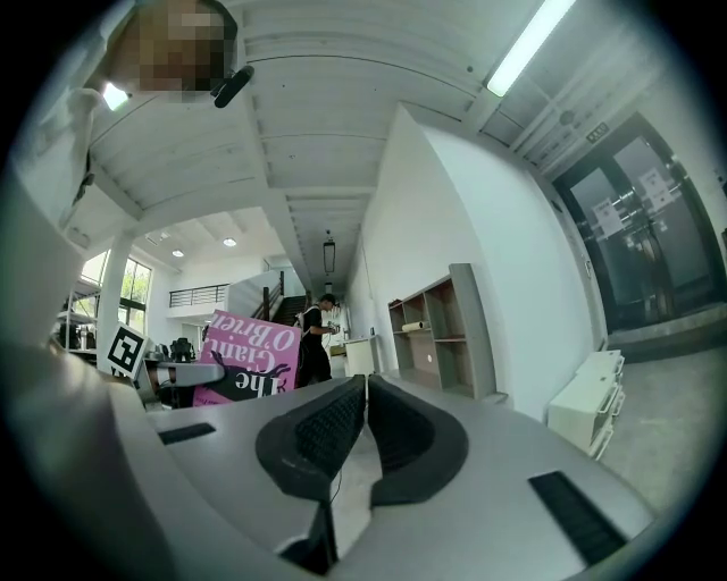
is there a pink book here yep
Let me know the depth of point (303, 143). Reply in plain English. Depth: 1.3 m.
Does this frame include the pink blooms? nope
